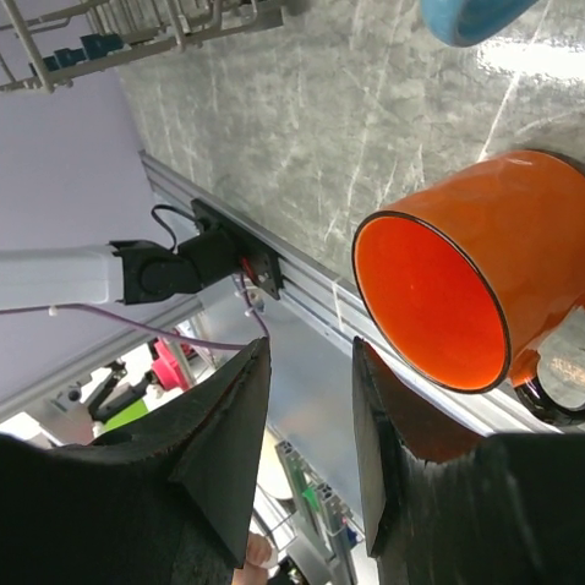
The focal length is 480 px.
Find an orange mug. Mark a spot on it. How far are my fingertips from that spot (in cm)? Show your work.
Where the fingertips would meet: pixel (308, 348), depth ≈ 14.9 cm
Orange mug: pixel (479, 312), depth ≈ 24.8 cm
Forward = object depth − fingertip depth = 24.8 − 14.9 = 9.9 cm
Right of the fingertips ≈ 8.4 cm
Down from the fingertips ≈ -0.6 cm
Distance = √(forward² + right² + down²) = √(9.9² + 8.4² + (-0.6)²) = 13.0 cm
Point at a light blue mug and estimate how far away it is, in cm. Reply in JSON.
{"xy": [459, 21], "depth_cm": 13.0}
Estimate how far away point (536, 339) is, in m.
0.19
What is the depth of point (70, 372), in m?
0.84
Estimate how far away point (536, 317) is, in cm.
18.1
